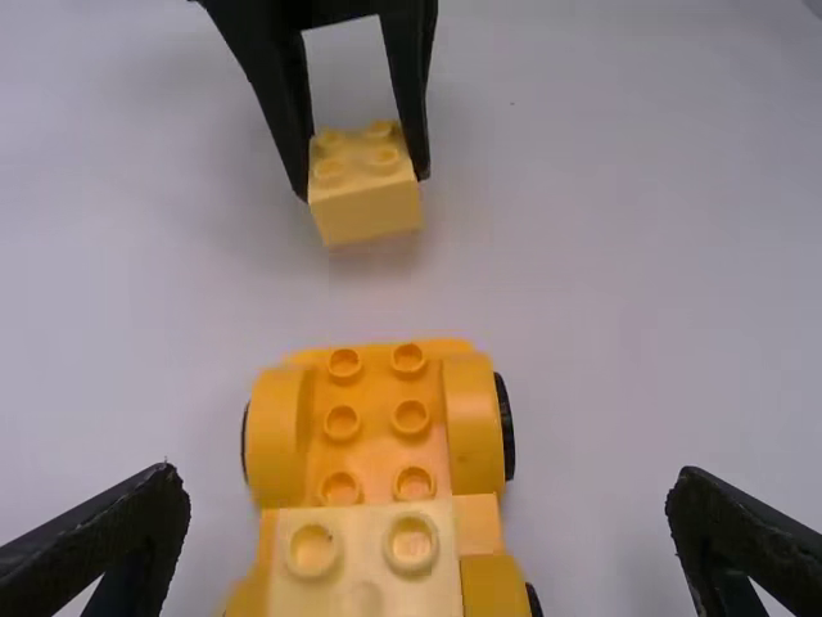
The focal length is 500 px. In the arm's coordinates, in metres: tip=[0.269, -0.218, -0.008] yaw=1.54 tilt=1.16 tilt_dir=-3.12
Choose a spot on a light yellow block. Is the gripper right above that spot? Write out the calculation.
Light yellow block: at (366, 566)
Spot straight below the gripper: (424, 495)
Error right in the picture ~ -0.009 m
Error up in the picture ~ -0.013 m
Picture right, in the arm's axes = (cos(yaw), sin(yaw)) = (cos(1.54), sin(1.54)) = (0.031, 1.000)
Picture up, in the arm's axes = (-sin(yaw), cos(yaw)) = (-1.000, 0.031)
Move = error right * picture right + error up * picture up = -0.009 * (0.031, 1.000) + (-0.013) * (-1.000, 0.031) = (0.013, -0.009) m
Goal = tip + move = (0.269, -0.218) + (0.013, -0.009) = (0.282, -0.227) m
Length of the move = sqrt(0.013**2 + (-0.009)**2) = 0.016 m
Lined up (within 0.02 m)? 0.016 < 0.02, so yes
